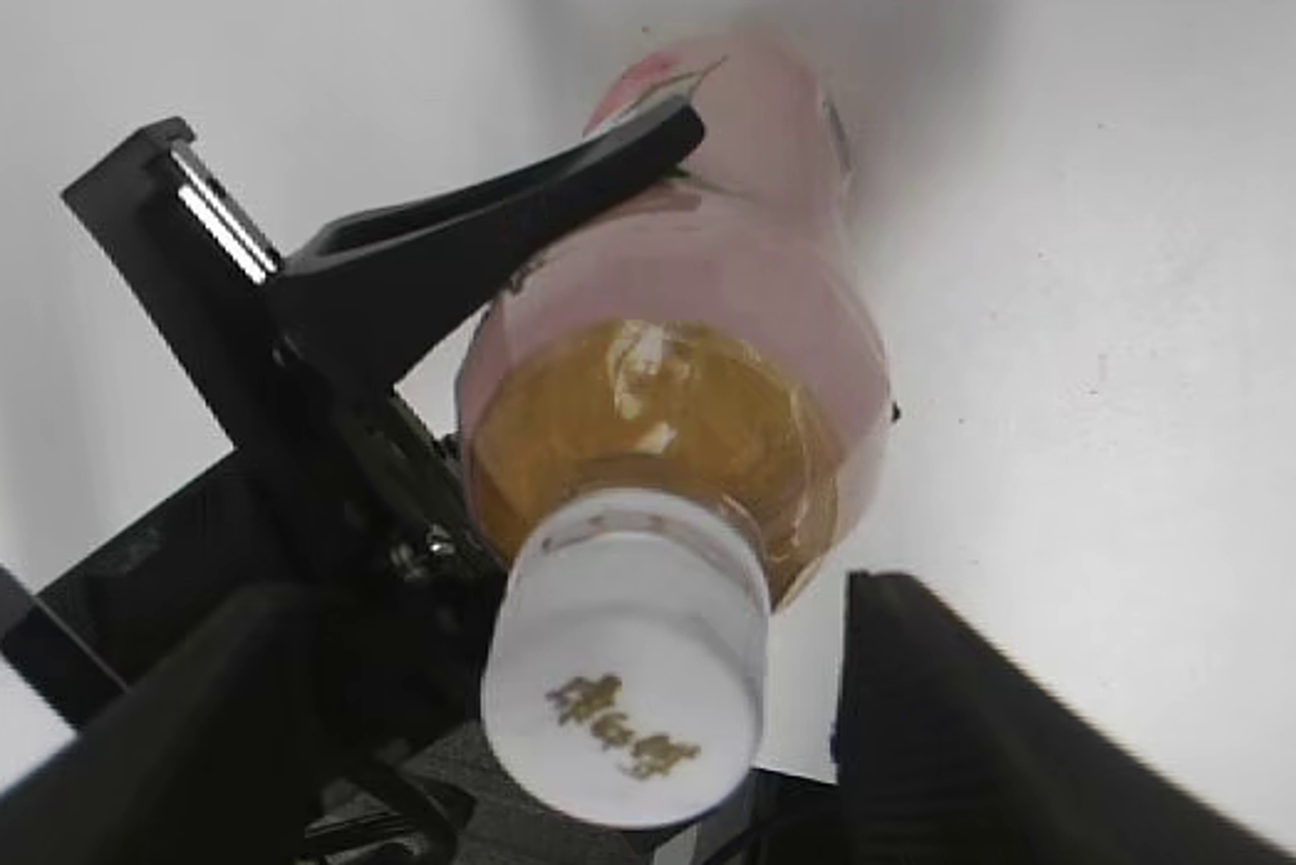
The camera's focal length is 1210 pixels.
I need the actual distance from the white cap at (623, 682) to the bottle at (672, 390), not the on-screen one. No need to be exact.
Close to 51 mm.
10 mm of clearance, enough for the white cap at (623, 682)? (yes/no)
no
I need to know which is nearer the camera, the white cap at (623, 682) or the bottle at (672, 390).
The white cap, by the look of it.
